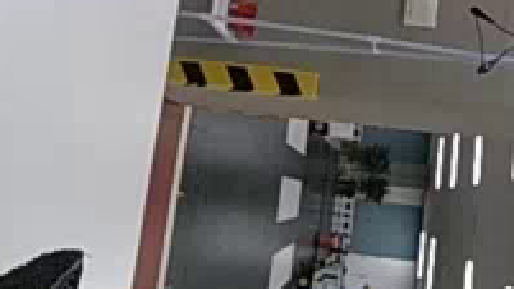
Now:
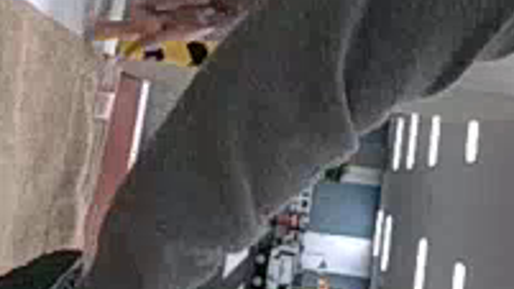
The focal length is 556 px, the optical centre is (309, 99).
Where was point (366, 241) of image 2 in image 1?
[409, 263]
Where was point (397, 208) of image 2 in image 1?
[440, 229]
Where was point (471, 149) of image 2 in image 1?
out of view
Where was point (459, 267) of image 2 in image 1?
out of view
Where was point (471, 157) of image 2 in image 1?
out of view
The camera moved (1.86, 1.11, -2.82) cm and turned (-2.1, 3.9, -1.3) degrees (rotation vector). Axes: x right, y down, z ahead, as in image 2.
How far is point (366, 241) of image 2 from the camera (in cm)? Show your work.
Same point in image 1: (409, 263)
Lens distortion: small
With the camera's turn undone = (409, 263) rotated by (2.1, -3.9, 1.3) degrees = (366, 241)
Shift in x = 366 - 366 = 0 px, too small to triangulate
Estimated depth ~ 966.2 cm
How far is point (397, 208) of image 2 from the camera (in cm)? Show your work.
Same point in image 1: (440, 229)
Lens distortion: small
With the camera's turn undone = (440, 229) rotated by (2.1, -3.9, 1.3) degrees = (397, 209)
Shift in y = 209 - 208 = 1 px, too small to triangulate
Estimated depth ~ 960.5 cm
